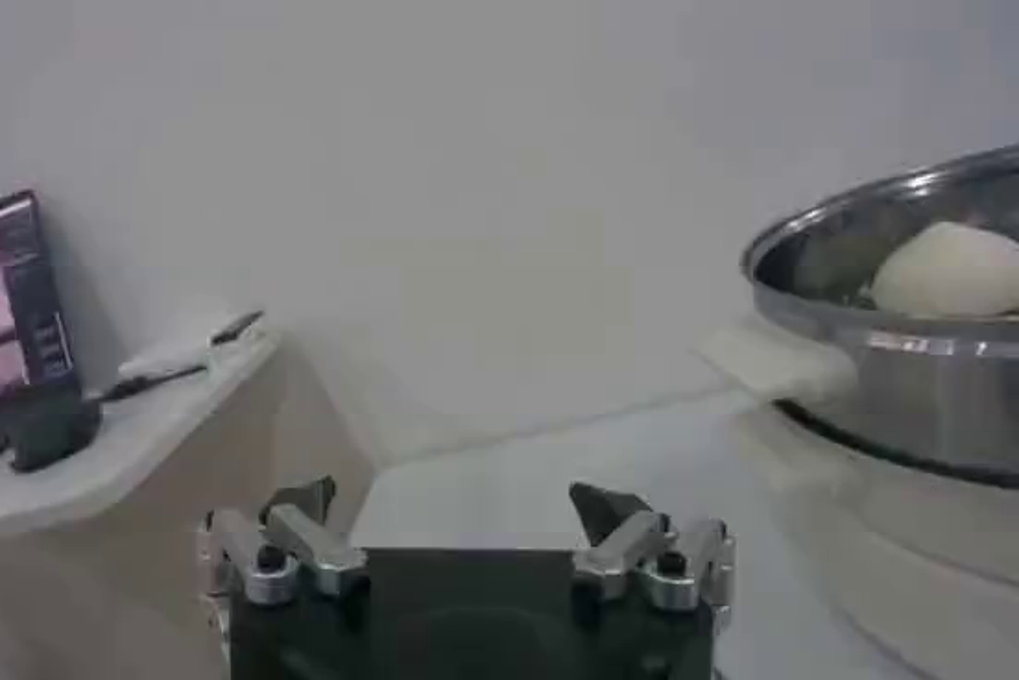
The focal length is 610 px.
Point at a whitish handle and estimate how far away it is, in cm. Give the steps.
Pixel: (779, 364)
Endpoints: (710, 336), (842, 390)
Apparent size = sqrt((842 - 710)^2 + (390 - 336)^2) = 143 px
Actual size: about 7.7 cm
Distance = focal length * actual size / apparent size = 610 * 7.7 / 143 = 32.8 cm
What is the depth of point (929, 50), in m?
0.549
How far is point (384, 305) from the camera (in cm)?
70.5
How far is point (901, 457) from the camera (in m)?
0.288
